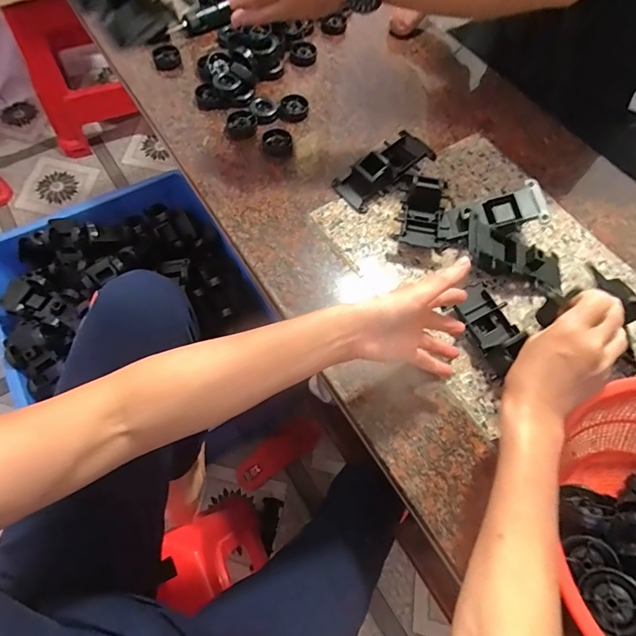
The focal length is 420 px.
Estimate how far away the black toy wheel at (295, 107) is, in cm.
69.4
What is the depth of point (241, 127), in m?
0.668
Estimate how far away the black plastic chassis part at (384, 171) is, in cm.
62.8
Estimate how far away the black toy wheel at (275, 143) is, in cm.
66.7
